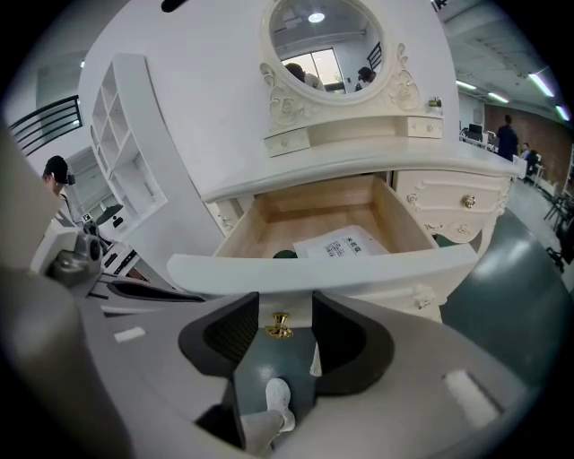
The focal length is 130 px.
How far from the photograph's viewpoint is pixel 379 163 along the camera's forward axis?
0.679 feet

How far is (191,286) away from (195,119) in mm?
916

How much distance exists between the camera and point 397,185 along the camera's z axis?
0.224 meters

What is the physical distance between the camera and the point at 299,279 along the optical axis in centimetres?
10.8

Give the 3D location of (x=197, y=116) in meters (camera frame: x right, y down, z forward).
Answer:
(-0.497, -0.625, 0.556)

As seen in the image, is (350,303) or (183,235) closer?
(350,303)

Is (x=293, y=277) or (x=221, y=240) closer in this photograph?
(x=293, y=277)

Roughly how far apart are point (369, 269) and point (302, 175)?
0.671 feet

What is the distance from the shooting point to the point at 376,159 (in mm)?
207

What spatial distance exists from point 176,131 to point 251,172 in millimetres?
810

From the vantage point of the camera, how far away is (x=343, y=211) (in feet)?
1.079

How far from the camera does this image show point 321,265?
0.111 meters

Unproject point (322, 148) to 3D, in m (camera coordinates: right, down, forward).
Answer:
(0.118, -0.256, 0.393)

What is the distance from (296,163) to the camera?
292 millimetres

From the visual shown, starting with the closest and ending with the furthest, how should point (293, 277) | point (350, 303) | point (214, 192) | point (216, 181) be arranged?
point (350, 303) → point (293, 277) → point (214, 192) → point (216, 181)

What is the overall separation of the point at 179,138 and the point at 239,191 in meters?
0.837

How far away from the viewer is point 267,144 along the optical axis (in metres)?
0.487

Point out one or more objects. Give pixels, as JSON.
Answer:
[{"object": "small brass-coloured drawer knob", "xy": [278, 325]}]
